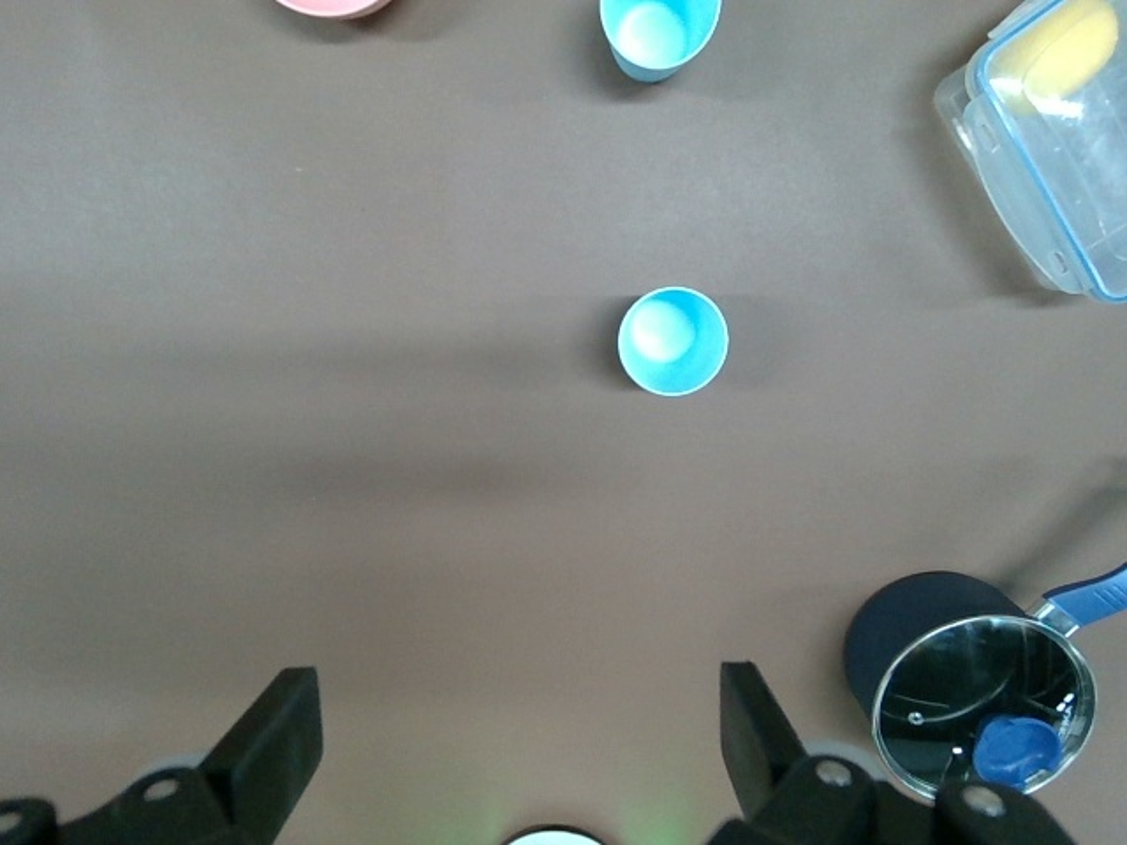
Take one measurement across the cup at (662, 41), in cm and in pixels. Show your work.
True span ≈ 7.6 cm
Edge pixels: (610, 41), (707, 41)
Apparent span = 707 - 610 = 97 px
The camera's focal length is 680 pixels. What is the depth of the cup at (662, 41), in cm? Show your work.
Distance = focal length × true span / apparent span = 680 × 7.6 / 97 = 53.3 cm
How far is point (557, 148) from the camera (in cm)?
55.0
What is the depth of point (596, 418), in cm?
59.6
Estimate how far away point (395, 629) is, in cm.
64.8
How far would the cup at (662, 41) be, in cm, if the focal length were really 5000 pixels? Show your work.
Distance = focal length × true span / apparent span = 5000 × 7.6 / 97 = 391.8 cm
